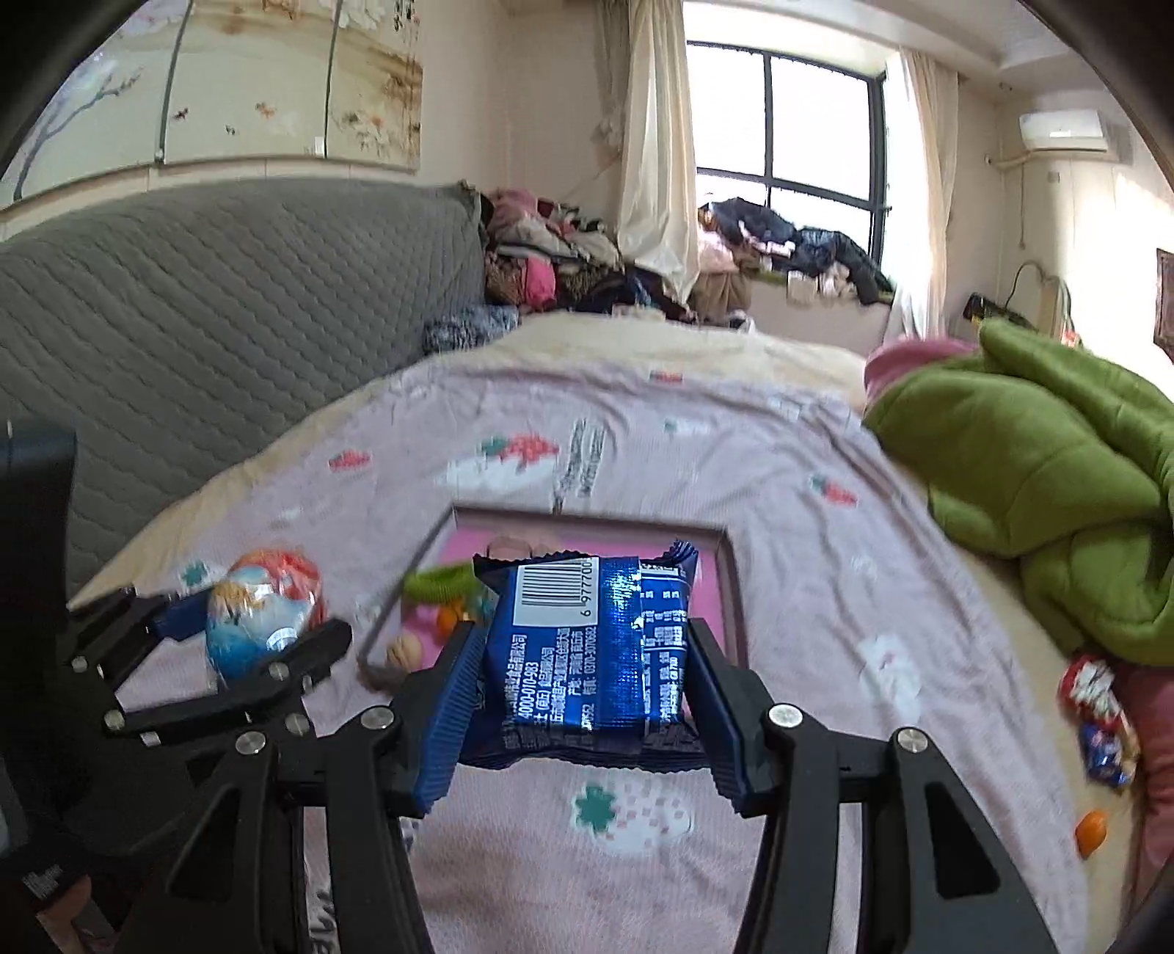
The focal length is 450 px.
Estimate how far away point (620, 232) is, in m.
2.084
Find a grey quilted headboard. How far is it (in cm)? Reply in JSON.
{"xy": [266, 273], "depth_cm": 65.9}
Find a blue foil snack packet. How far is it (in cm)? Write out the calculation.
Location: (585, 647)
Edge pixels: (482, 664), (686, 655)
Span in pixels = √((686 − 482)² + (664 − 655)²) = 204 px
True span ≈ 4.9 cm
Depth = focal length × true span / span in pixels = 450 × 4.9 / 204 = 10.8 cm
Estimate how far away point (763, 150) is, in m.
2.272
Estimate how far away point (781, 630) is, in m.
0.374
